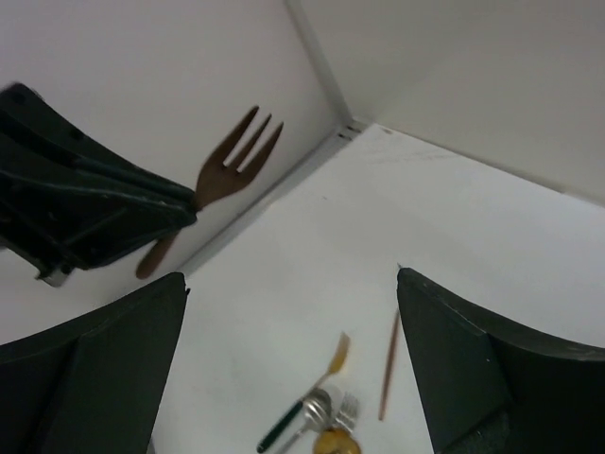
What distance separates pixel (534, 219) from the camera? Give it in centimeters.
Roughly 52.0 centimeters
i need the depth for pixel (507, 157)
Give it in centimeters.
Roughly 57.5 centimeters
what is distance of pixel (75, 324) to the camera
Give it in centimeters.
Roughly 9.1 centimeters
What is the true 3D distance from pixel (550, 216) to pixel (229, 376)? Give it in centimeters.
Roughly 52.6 centimeters
